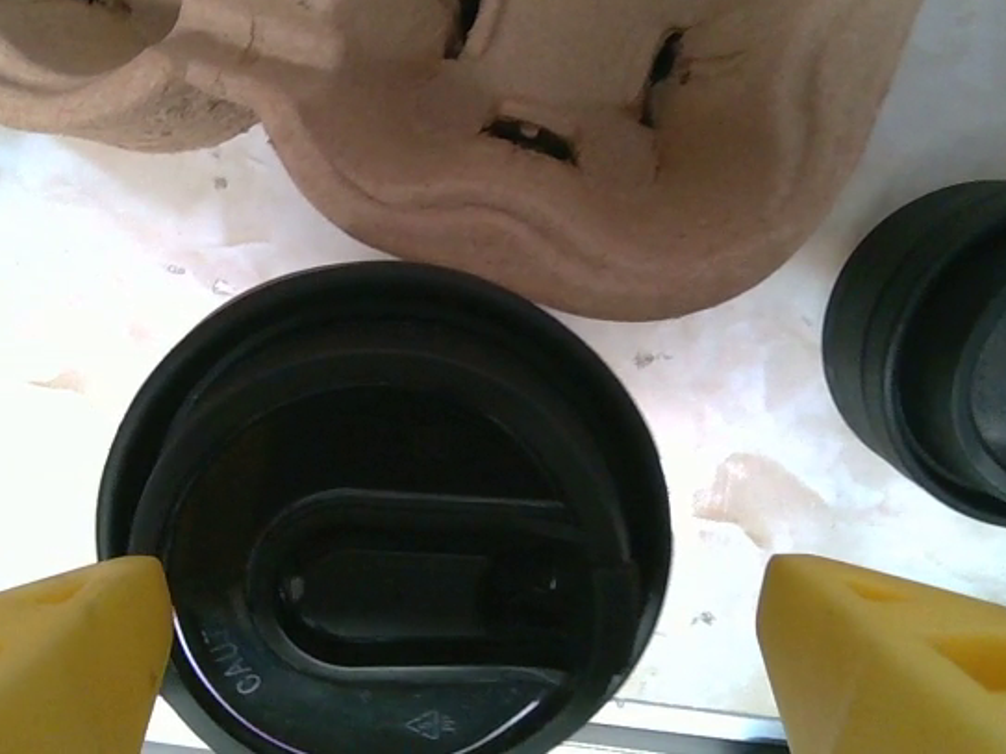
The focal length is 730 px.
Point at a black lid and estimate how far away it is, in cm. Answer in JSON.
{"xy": [391, 484], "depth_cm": 10.0}
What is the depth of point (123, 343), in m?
0.228
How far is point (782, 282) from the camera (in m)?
0.212
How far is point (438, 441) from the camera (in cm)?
9.9
